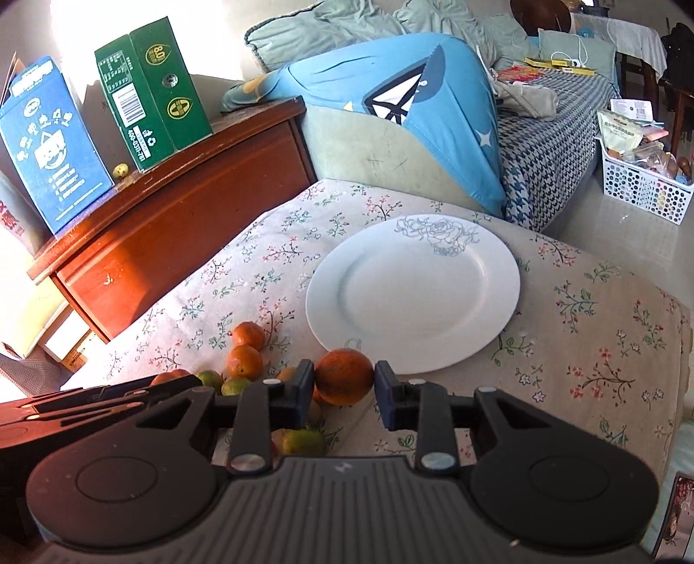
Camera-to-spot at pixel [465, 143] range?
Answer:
12.2 inches
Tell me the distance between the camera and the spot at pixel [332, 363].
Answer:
5.4 inches
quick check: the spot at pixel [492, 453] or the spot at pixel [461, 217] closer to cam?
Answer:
the spot at pixel [492, 453]
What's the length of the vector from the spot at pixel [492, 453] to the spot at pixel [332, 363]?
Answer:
3.5 inches
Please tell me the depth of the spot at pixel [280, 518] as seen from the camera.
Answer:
1.7 inches
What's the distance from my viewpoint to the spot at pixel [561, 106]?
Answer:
23.0 inches
